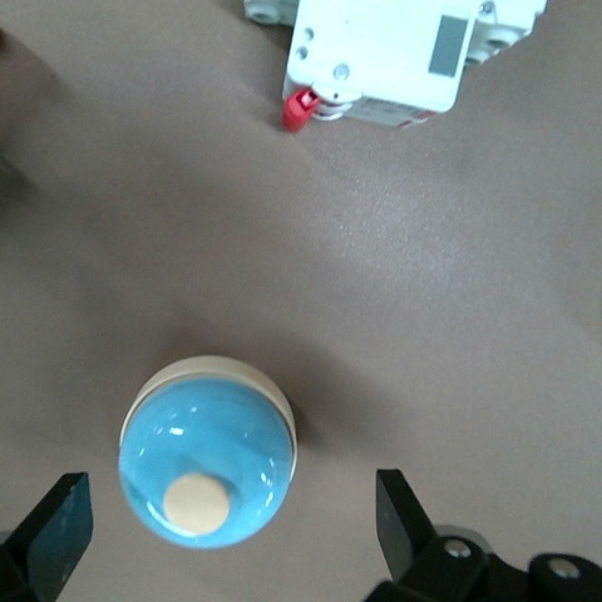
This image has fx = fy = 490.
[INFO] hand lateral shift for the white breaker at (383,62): right 41 mm
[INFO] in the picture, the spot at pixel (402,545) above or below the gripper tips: below
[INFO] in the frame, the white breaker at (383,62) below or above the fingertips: above
